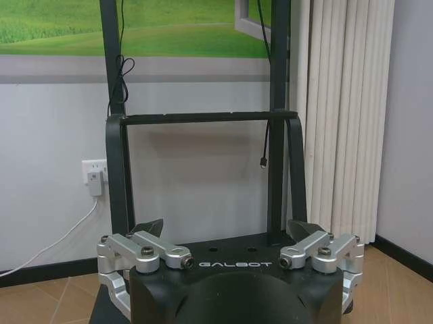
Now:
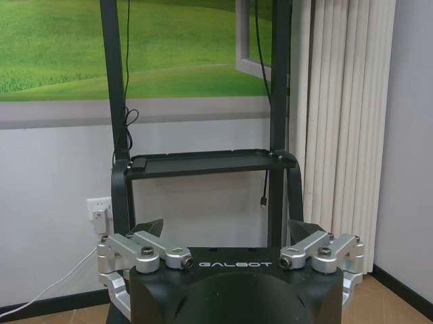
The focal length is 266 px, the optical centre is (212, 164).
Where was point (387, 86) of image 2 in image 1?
[390, 46]
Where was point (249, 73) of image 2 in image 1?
[248, 34]
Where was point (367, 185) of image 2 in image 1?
[370, 150]
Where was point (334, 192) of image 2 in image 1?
[336, 157]
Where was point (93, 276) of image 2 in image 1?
[89, 242]
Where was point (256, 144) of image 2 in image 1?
[256, 107]
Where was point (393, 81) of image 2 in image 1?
[396, 41]
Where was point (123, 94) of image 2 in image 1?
[119, 44]
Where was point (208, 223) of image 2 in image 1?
[206, 189]
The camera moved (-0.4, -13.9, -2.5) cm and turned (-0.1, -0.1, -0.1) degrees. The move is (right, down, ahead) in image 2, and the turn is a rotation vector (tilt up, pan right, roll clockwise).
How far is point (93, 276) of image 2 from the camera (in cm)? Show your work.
Same point in image 1: (89, 242)
Lens distortion: small
Without the rotation = (89, 242) rotated by (0.1, 0.1, 0.1) degrees = (89, 241)
Disparity in y = 241 − 276 = -35 px
Pixels from centre = 241 − 164 = 77 px
Depth = (focal length × move down − pixels from centre × move ahead) ÷ disparity = (266 × (-13.9) − 77 × (-2.5)) ÷ (-35) = (-3697.4 − (-192.5)) ÷ (-35) = -3504.9 ÷ (-35) = 100.1 cm
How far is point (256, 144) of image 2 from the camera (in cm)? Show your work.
Same point in image 1: (256, 107)
Lens distortion: small
Without the rotation = (256, 107) rotated by (0.1, 0.1, 0.1) degrees = (257, 107)
Disparity in y = 107 − 144 = -37 px
Pixels from centre = 107 − 164 = -57 px
Depth = (focal length × move down − pixels from centre × move ahead) ÷ disparity = (266 × (-13.9) − (-57) × (-2.5)) ÷ (-37) = (-3697.4 − 142.5) ÷ (-37) = -3839.9 ÷ (-37) = 103.8 cm
